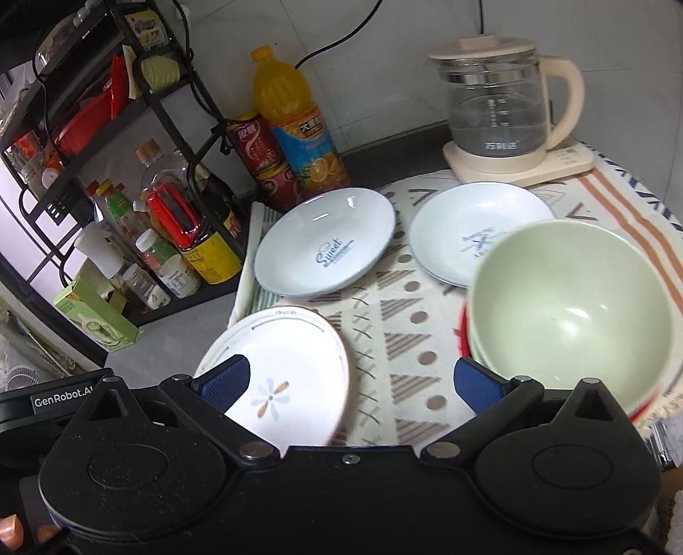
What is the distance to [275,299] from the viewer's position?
0.405 m

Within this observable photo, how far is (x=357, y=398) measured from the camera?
0.904 ft

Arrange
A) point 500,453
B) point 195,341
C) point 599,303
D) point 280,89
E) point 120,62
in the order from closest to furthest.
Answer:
point 500,453
point 599,303
point 120,62
point 280,89
point 195,341

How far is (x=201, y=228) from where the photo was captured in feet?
1.266

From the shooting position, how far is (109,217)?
0.425 metres

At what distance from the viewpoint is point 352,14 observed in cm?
34.9

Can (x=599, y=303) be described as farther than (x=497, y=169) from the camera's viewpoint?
No

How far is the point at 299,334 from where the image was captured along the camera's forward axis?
330 mm

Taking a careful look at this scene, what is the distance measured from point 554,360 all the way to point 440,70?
0.349m

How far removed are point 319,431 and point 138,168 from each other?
21.63 inches

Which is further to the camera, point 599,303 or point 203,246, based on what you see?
point 203,246

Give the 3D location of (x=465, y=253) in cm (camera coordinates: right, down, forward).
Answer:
(12.8, -3.1, 33.8)

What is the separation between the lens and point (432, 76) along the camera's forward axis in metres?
0.432

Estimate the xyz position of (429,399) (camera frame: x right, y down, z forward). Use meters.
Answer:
(0.067, 0.100, 0.253)

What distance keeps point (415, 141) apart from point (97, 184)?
0.595 m

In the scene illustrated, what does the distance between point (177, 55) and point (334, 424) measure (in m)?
0.522

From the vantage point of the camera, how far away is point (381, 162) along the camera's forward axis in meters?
0.506
